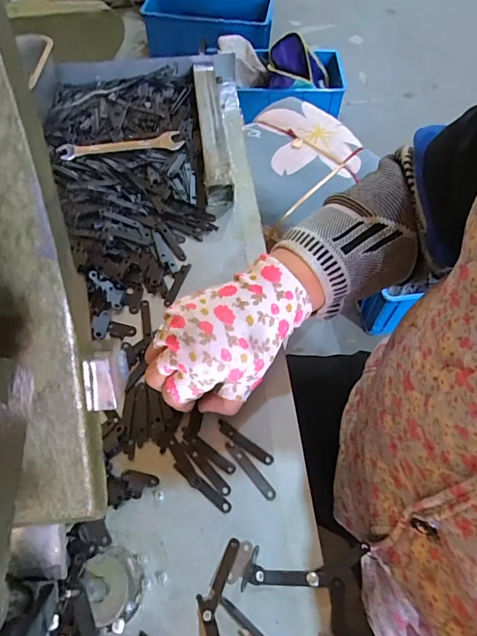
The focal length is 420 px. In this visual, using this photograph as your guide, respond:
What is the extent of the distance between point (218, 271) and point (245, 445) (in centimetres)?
17.8

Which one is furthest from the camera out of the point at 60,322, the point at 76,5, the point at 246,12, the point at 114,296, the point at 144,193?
the point at 246,12

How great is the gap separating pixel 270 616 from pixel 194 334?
196 millimetres

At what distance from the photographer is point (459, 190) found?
29.9 centimetres

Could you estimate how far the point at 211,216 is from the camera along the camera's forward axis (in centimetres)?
46.6

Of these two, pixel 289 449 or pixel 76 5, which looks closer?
pixel 289 449

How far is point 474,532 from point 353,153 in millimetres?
843

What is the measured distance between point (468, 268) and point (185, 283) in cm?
25.9

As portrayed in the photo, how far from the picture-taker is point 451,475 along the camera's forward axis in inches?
9.84

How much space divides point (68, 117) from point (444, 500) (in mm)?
556

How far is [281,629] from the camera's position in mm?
279

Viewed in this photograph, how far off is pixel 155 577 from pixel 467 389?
23.9 centimetres

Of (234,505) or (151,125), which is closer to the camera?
(234,505)

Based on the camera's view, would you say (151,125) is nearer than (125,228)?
No

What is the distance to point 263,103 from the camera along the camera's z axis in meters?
1.648

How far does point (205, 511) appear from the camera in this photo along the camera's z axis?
315 mm

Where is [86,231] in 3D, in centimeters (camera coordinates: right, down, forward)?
(-15.8, -9.0, 44.1)

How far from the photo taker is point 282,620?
28.1cm

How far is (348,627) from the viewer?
0.504 metres

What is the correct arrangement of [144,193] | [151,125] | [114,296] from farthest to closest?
1. [151,125]
2. [144,193]
3. [114,296]

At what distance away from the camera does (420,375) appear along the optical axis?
27.6 cm

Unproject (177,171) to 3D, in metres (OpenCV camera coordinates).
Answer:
(-0.071, -0.171, 0.492)

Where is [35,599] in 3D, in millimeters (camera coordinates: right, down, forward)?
(-84, 116, 174)
